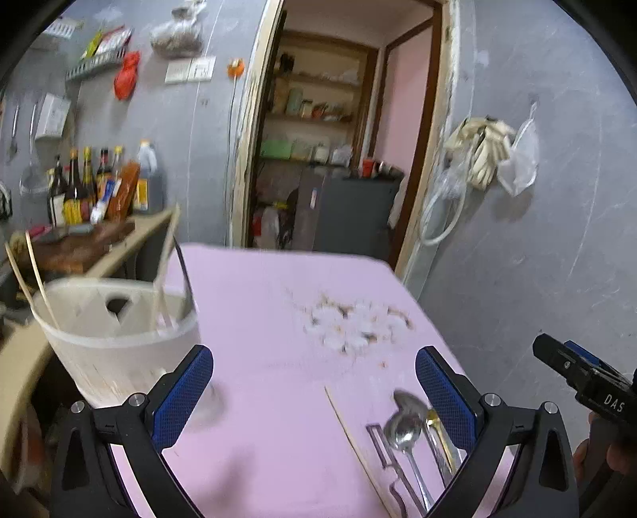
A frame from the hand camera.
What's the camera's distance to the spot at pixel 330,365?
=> 0.295 metres
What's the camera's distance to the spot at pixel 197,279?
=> 0.400 metres
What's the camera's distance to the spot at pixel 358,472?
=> 0.173 metres
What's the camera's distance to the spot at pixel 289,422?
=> 0.217 metres
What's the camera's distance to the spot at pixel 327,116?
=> 1.755 metres
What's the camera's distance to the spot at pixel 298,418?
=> 0.223 metres
